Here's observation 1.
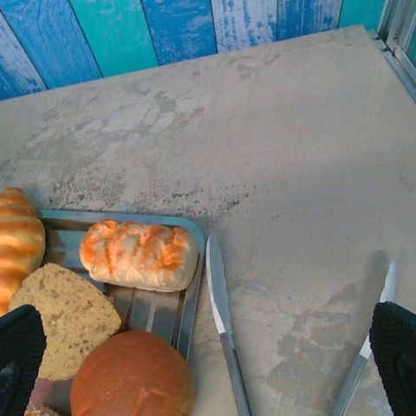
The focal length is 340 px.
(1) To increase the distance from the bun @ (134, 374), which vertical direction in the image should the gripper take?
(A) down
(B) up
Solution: (B) up
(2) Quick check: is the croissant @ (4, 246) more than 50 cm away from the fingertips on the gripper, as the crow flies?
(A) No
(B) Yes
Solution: (A) No
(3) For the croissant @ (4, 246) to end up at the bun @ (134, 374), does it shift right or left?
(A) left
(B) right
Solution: (B) right
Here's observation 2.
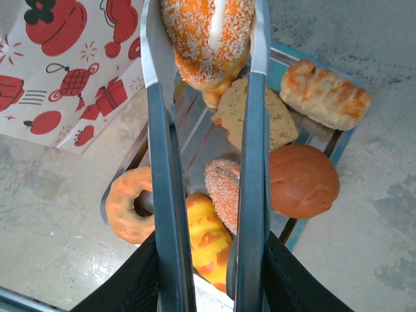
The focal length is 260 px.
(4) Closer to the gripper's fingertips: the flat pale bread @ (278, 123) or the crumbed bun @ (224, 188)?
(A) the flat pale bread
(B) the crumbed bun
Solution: (B) the crumbed bun
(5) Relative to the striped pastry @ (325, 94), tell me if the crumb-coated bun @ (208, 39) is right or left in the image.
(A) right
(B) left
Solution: (B) left
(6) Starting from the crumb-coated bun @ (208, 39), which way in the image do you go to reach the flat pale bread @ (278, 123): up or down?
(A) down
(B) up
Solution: (A) down
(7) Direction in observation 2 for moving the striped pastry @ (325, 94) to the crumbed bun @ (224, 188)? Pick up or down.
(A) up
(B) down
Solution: (B) down
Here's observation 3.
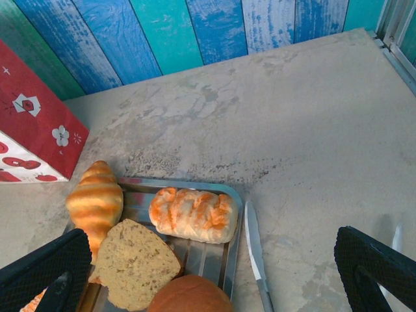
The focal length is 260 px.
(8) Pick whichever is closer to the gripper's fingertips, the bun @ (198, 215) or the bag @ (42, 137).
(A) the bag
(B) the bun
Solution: (B) the bun
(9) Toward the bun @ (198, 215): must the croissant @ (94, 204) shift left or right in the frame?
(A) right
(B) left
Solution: (A) right
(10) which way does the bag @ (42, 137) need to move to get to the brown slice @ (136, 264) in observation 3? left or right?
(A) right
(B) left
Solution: (A) right
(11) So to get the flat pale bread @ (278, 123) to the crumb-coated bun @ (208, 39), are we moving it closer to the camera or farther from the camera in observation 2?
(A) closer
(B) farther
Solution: (A) closer
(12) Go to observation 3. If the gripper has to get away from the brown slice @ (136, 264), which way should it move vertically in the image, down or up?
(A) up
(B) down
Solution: (A) up
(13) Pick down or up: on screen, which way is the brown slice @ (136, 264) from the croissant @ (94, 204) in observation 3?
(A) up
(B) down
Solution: (B) down
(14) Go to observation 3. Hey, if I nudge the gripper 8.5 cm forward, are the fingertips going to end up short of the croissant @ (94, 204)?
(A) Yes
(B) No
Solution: (A) Yes
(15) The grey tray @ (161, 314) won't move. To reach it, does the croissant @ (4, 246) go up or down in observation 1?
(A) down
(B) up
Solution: (A) down
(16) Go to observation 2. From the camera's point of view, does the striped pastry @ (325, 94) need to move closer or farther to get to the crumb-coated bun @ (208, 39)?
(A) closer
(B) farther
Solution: (A) closer
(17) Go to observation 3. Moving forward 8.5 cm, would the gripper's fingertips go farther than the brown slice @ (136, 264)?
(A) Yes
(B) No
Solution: (B) No
